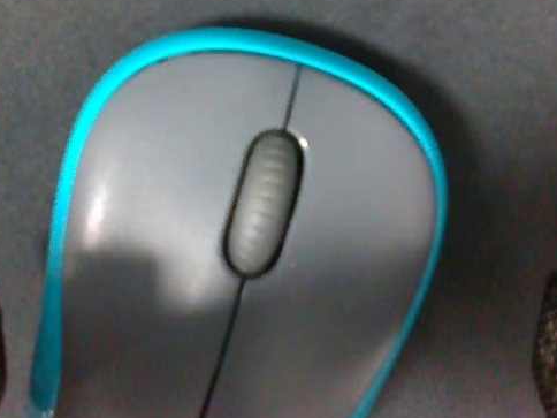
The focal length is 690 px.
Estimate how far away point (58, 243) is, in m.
0.102
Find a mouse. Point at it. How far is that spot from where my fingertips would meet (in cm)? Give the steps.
Where the fingertips would meet: pixel (265, 331), depth ≈ 12.0 cm
Mouse: pixel (248, 226), depth ≈ 9.5 cm
Ahead = object depth − fingertip depth = 9.5 − 12.0 = -2.5 cm
Right of the fingertips ≈ -0.3 cm
Down from the fingertips ≈ -2.1 cm
Straight-line distance = √(ahead² + right² + down²) = √((-2.5)² + (-0.3)² + (-2.1)²) = 3.3 cm
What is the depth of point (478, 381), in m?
0.142
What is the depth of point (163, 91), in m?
0.099
